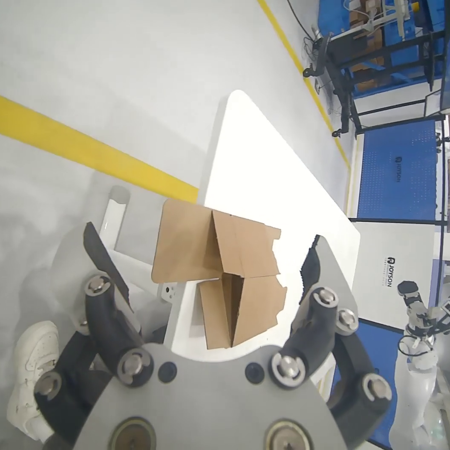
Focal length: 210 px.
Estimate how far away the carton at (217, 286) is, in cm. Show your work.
Physical span ≈ 14.7 cm
Edge pixels: (207, 348), (230, 214)
Apparent span = sqrt((230 - 207)^2 + (348 - 214)^2) = 136 px
Depth = focal length * physical span / apparent span = 210 * 14.7 / 136 = 22.7 cm
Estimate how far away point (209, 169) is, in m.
0.228
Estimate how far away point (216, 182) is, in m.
0.231
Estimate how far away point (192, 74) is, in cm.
93.3
